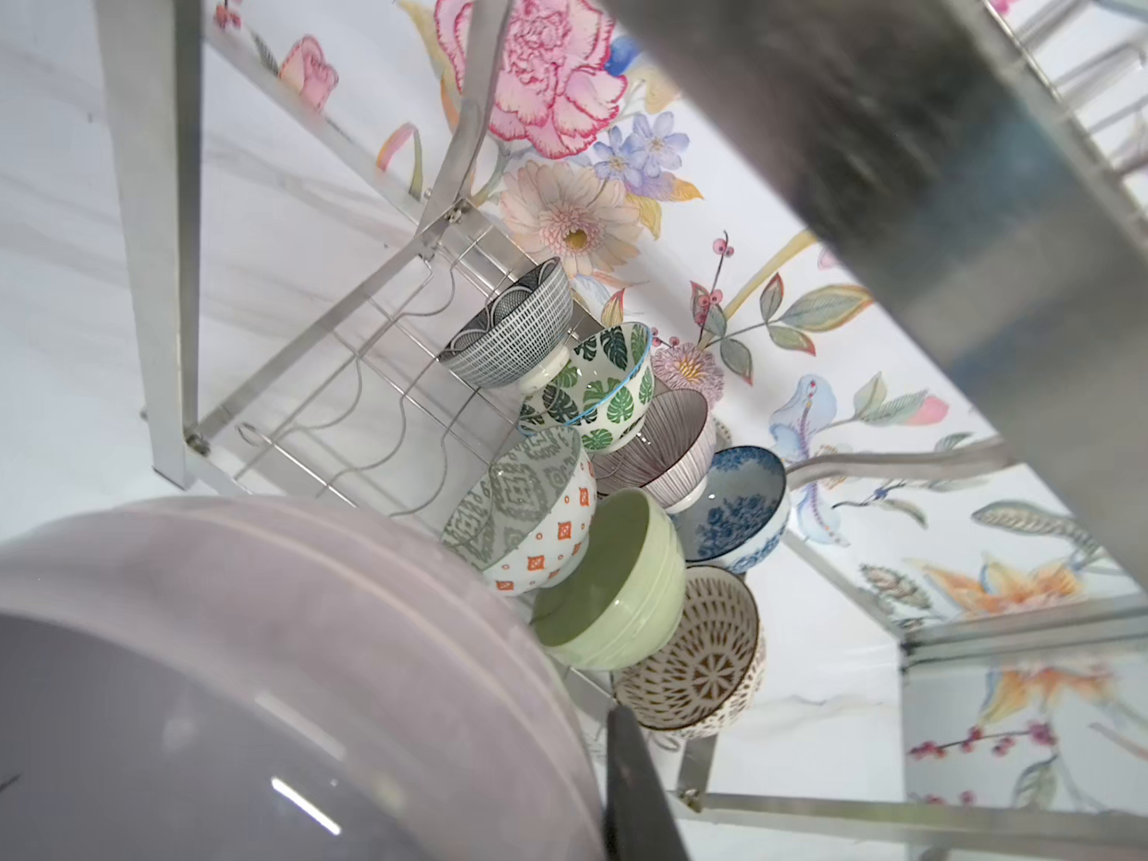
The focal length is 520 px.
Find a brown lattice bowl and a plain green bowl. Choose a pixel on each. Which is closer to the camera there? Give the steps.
Brown lattice bowl: at (695, 684), depth ≈ 32.4 cm
Plain green bowl: at (607, 616), depth ≈ 28.2 cm
Compare the depths: 28.2 < 32.4
Answer: plain green bowl
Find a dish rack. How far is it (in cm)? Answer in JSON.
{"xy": [865, 127], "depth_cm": 7.5}
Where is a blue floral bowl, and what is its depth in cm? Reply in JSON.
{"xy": [720, 513], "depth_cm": 47.5}
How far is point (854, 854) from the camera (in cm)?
47.1
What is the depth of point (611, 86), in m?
0.408
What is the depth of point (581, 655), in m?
0.292
